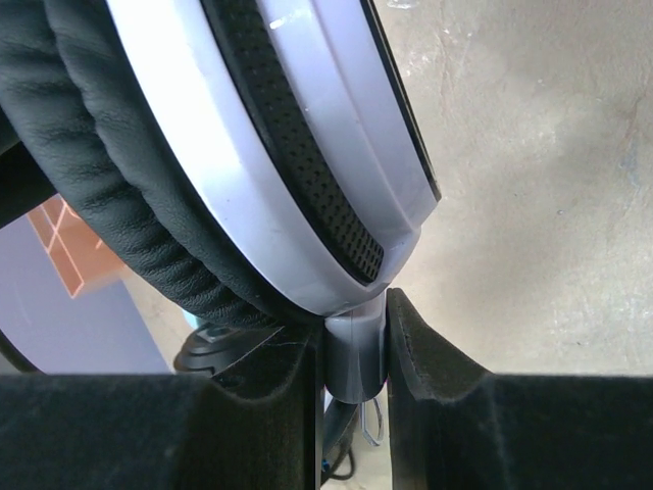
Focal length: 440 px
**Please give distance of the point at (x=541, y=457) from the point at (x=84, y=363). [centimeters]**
77.1 cm

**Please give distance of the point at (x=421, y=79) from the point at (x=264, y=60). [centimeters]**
17.7 cm

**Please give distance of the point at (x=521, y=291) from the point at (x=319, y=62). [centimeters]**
19.5 cm

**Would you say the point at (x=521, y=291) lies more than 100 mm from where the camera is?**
yes

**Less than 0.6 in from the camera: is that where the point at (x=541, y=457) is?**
no

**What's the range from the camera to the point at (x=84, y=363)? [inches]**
26.9 in

